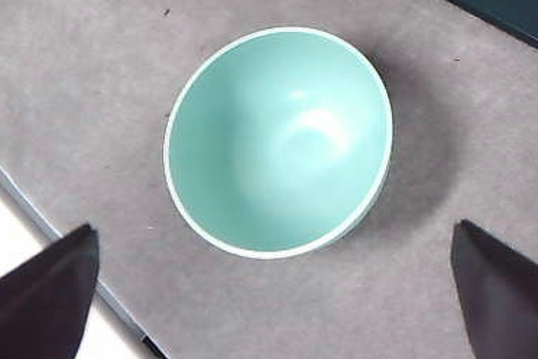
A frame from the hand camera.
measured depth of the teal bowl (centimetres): 38.1
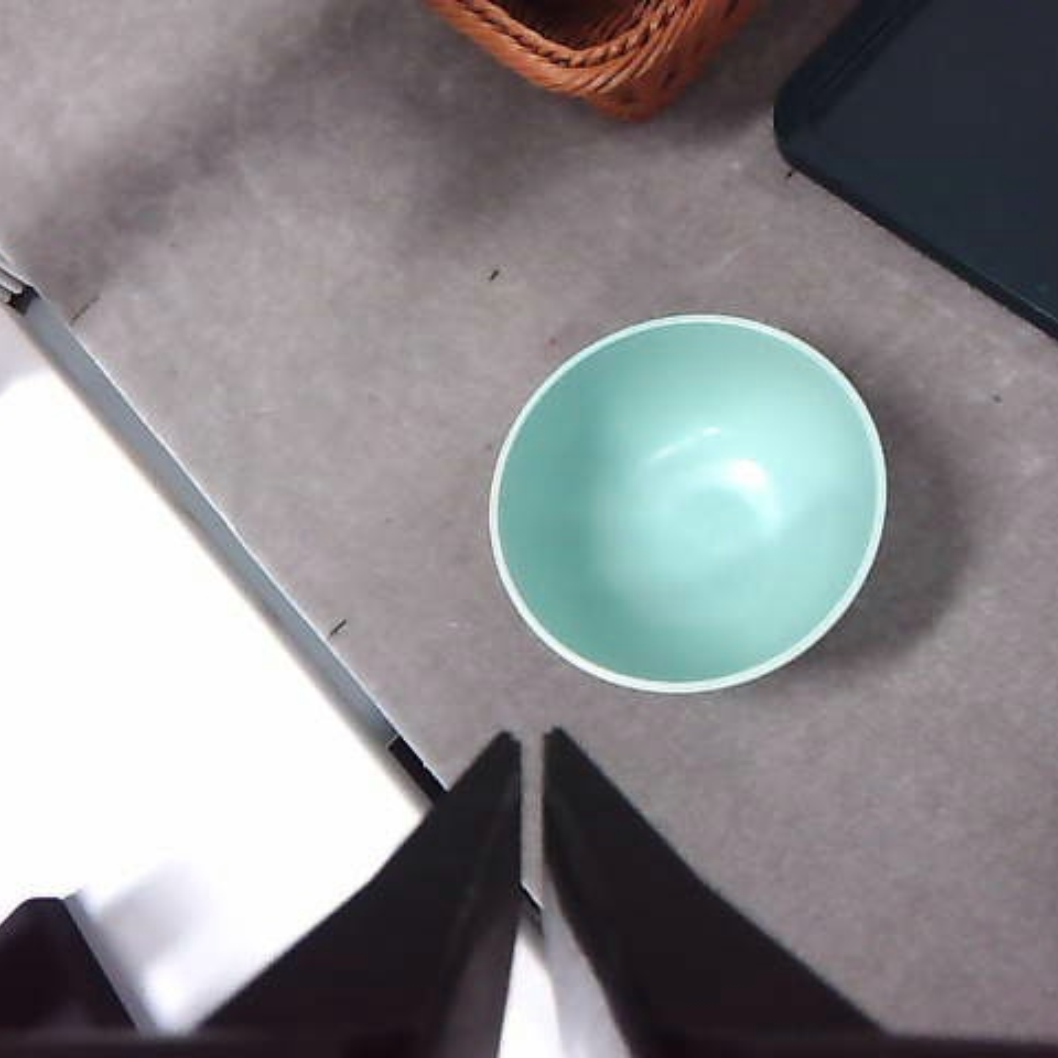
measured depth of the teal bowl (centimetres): 35.6
